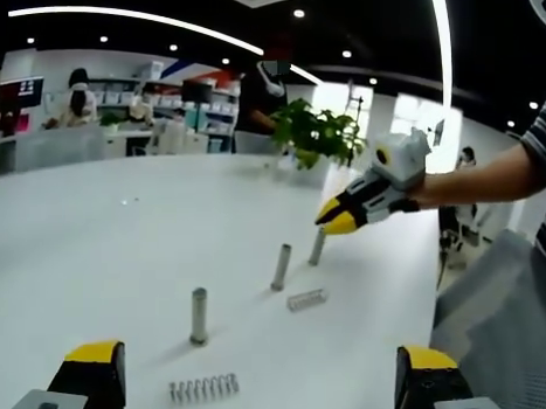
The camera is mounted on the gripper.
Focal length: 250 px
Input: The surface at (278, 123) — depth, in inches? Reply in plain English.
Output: In camera coordinates, the surface at (278, 123) has a depth of 37.0 inches.
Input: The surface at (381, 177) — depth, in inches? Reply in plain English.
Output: In camera coordinates, the surface at (381, 177) has a depth of 13.8 inches.
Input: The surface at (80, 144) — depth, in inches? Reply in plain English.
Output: In camera coordinates, the surface at (80, 144) has a depth of 33.4 inches.
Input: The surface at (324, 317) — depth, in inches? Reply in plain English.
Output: In camera coordinates, the surface at (324, 317) has a depth of 9.9 inches.
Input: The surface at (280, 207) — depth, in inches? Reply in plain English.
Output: In camera coordinates, the surface at (280, 207) has a depth of 23.9 inches.
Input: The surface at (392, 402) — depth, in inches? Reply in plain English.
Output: In camera coordinates, the surface at (392, 402) has a depth of 5.6 inches.
